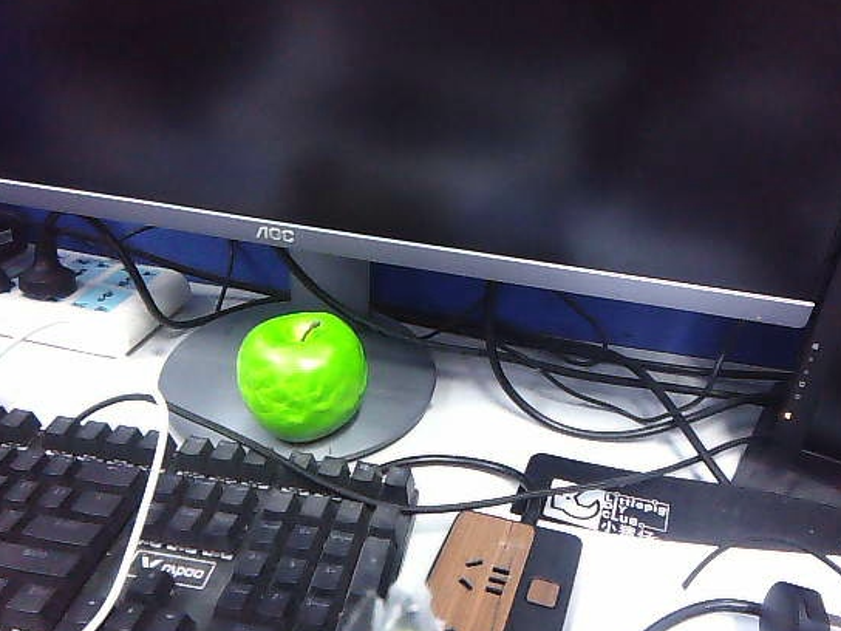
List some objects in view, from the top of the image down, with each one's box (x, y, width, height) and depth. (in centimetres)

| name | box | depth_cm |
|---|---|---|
| black power plug | [19, 230, 58, 70] | 53.7 |
| black cable | [485, 283, 246, 203] | 50.1 |
| green apple | [237, 312, 131, 130] | 41.2 |
| black cable | [380, 455, 153, 37] | 45.8 |

